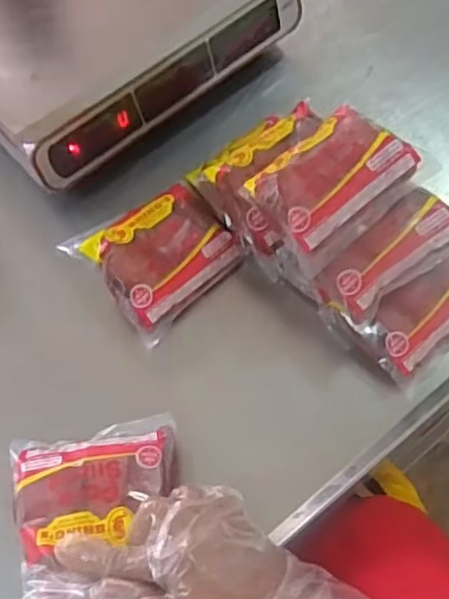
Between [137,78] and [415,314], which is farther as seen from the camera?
[137,78]

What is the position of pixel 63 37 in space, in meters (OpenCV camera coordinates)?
(-0.200, -0.322, 0.870)

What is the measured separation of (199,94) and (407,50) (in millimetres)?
252

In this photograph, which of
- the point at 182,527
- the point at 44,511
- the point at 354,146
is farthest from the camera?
the point at 354,146

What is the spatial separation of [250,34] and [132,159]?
18.0 centimetres

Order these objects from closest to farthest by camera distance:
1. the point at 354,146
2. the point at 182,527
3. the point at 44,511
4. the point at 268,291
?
1. the point at 182,527
2. the point at 44,511
3. the point at 354,146
4. the point at 268,291

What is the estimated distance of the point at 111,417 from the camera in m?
0.598

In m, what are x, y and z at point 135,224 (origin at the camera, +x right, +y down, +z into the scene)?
(-0.083, -0.068, 0.633)

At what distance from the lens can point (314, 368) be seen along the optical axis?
615 millimetres

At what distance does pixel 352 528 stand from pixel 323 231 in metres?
0.265

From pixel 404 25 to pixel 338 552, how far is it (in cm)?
60.7

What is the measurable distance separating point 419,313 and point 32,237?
1.301 feet

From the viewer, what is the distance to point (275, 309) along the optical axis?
65.1 centimetres

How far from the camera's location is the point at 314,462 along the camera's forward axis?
0.566 m

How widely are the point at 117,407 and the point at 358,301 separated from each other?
241 mm

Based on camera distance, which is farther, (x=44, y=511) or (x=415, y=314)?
(x=415, y=314)

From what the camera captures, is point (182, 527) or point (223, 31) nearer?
point (182, 527)

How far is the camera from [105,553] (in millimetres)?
463

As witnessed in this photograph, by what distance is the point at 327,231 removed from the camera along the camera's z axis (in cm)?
56.2

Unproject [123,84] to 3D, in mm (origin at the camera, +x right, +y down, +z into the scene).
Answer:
(-98, -207, 674)

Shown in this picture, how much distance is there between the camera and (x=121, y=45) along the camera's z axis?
33.11 inches

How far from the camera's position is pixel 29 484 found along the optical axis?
1.735 ft

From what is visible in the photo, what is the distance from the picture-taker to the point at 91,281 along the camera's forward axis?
2.068 ft
